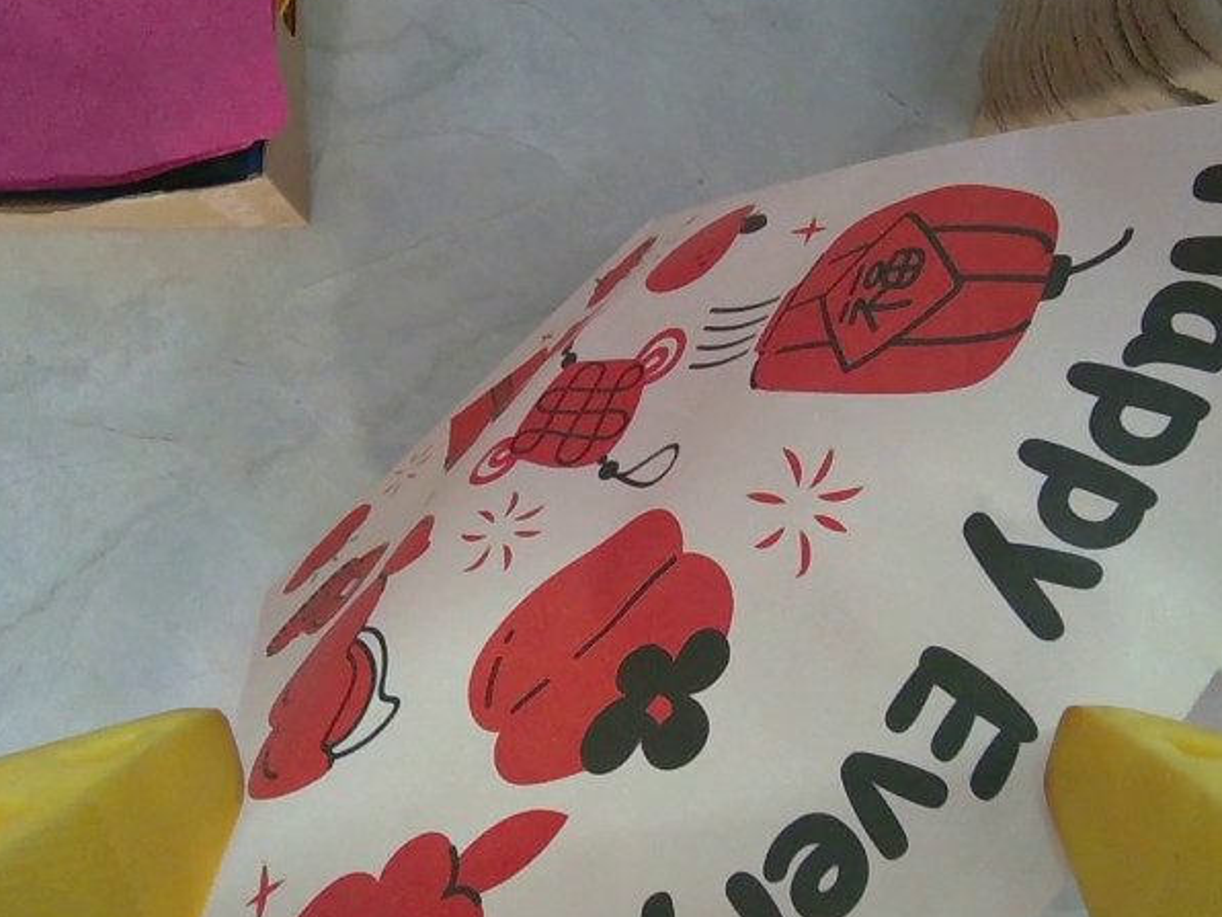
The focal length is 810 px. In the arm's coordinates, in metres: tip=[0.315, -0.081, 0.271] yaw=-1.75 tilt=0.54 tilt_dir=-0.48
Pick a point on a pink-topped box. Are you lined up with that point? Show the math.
Pink-topped box: at (126, 76)
Spot straight below the gripper: (595, 670)
Offset right in the picture ≈ -0.143 m
Offset up in the picture ≈ 0.174 m
Picture right, in the arm's axes = (cos(yaw), sin(yaw)) = (cos(-1.75), sin(-1.75)) = (-0.178, -0.984)
Picture up, in the arm's axes = (-sin(yaw), cos(yaw)) = (0.984, -0.178)
Move = offset right · picture right + offset up · picture up = -0.143 · (-0.178, -0.984) + 0.174 · (0.984, -0.178) = (0.197, 0.110) m
Target = tip + move = (0.315, -0.081) + (0.197, 0.110) = (0.512, 0.029) m
Length of the move = √(0.197² + 0.110²) = 0.226 m
Lined up (within 0.02 m)? 0.226 ≥ 0.02, so no
